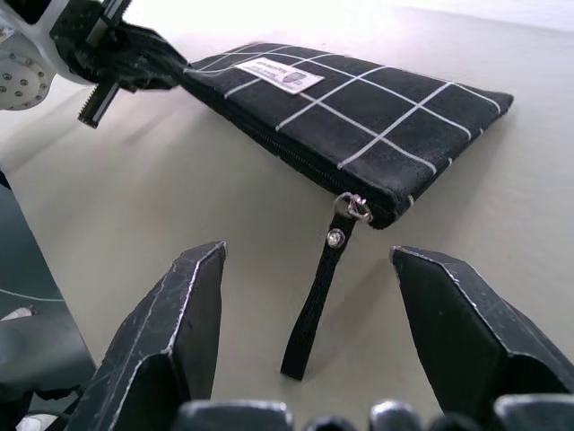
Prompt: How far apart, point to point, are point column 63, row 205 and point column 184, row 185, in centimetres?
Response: 10.1 centimetres

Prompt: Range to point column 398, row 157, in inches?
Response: 5.5 inches

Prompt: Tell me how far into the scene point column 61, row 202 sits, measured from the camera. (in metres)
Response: 0.260 metres

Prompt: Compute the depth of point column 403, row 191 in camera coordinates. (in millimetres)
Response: 125 millimetres

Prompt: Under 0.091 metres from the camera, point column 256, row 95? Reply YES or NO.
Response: NO

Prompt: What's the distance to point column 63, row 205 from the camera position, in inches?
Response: 10.1 inches

